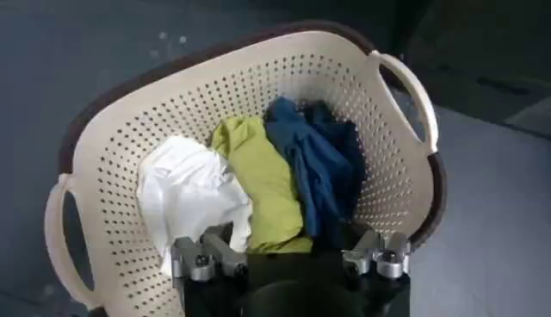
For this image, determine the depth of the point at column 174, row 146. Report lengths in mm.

The point at column 174, row 146 sits 434 mm from the camera.

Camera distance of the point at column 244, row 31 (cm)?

The range from the camera to the point at column 244, row 31 is 63.8 cm.

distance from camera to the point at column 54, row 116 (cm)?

In this image, the depth of the point at column 54, row 116 is roughly 57.5 cm.

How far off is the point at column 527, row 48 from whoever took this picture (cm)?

Looking through the camera, the point at column 527, row 48 is about 40.4 cm away.

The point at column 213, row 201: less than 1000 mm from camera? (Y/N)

Y

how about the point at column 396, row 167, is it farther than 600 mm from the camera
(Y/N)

N

